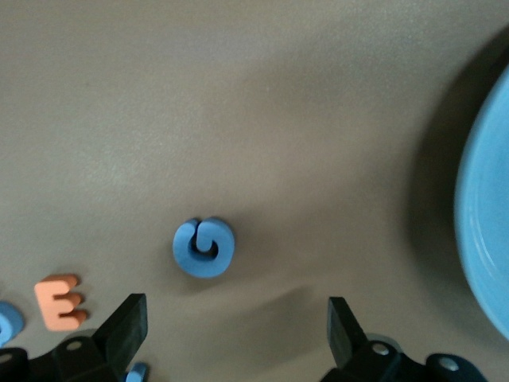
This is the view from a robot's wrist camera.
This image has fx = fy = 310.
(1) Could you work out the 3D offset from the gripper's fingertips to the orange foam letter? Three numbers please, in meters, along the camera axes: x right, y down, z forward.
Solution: -0.103, 0.000, 0.010
